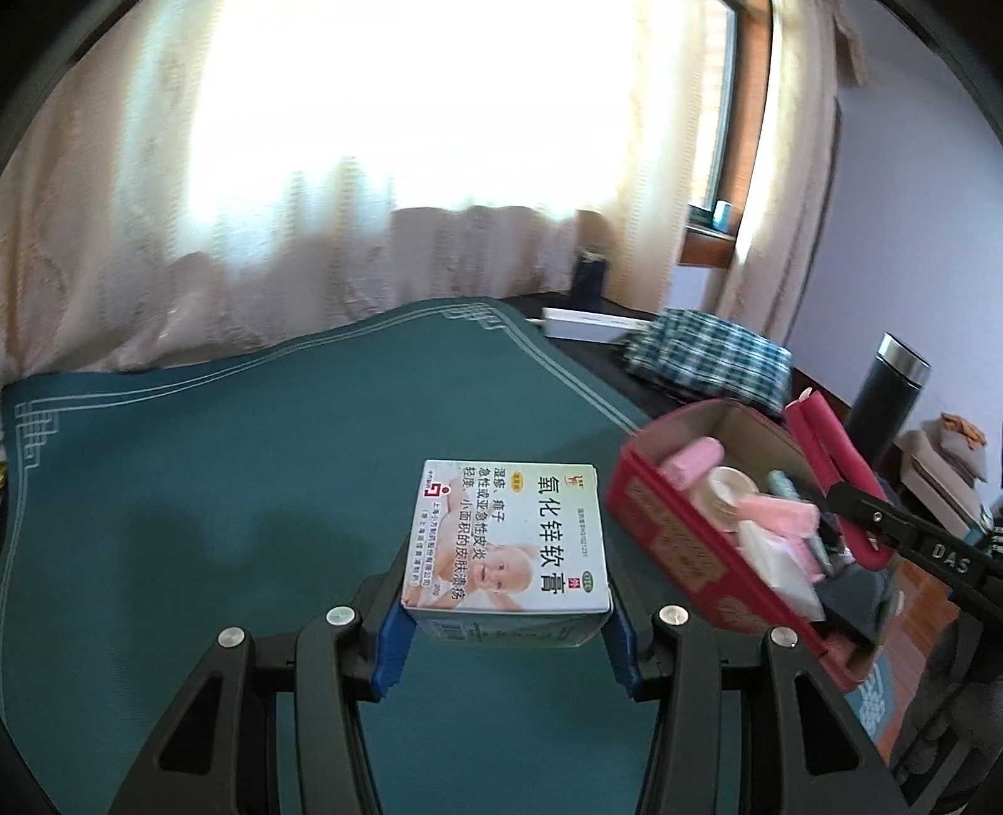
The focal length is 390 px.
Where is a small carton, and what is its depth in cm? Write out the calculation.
Location: (506, 564)
Edge pixels: (409, 551), (604, 556)
Size in pixels = √((604 − 409)² + (556 − 551)²) = 195 px
Real size ≈ 4.9 cm
Distance from the camera = focal length × real size ÷ size in pixels = 390 × 4.9 ÷ 195 = 9.8 cm
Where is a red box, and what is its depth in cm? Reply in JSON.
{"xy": [701, 562], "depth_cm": 21.5}
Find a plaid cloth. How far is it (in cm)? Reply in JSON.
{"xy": [694, 355], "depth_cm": 42.4}
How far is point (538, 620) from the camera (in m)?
0.086
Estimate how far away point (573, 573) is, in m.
0.088
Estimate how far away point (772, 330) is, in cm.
121.9
